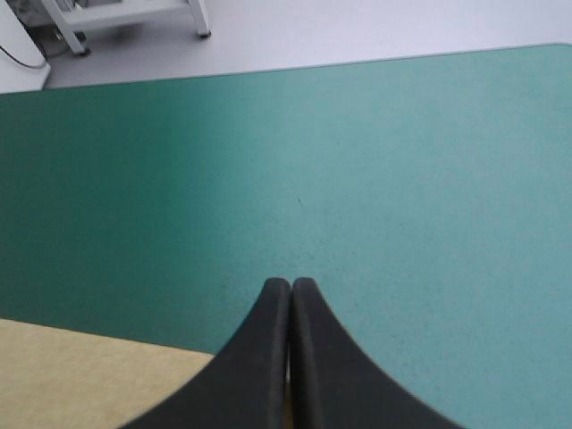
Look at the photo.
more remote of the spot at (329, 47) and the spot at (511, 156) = The spot at (329, 47)
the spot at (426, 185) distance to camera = 46.2 cm
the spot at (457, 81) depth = 54.2 cm
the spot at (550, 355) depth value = 35.5 cm
